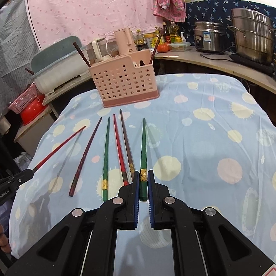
- What's the difference between how far the surface at (210, 143) is and how far the surface at (158, 219) is from the camera?
(A) 15.8 cm
(B) 32.8 cm
- (A) 15.8 cm
- Depth of the surface at (189, 190) from the viewer?
(A) 30.7 cm
(B) 17.0 cm
- (B) 17.0 cm
- Is the surface at (133, 209) in excess of 4 cm from the lens?
(A) No
(B) Yes
- (B) Yes
- Can you tell me whether the surface at (39, 104) or the surface at (66, 213) is closer to the camera?
(A) the surface at (39, 104)
(B) the surface at (66, 213)
- (B) the surface at (66, 213)
- What depth would a depth sensor at the camera report for the surface at (146, 227)?
(A) 24.6 cm
(B) 14.8 cm
- (B) 14.8 cm
- Please compute the straight-line distance between the surface at (66, 213) and the surface at (210, 143).
(A) 29.2 cm
(B) 7.5 cm
(C) 14.9 cm
- (A) 29.2 cm
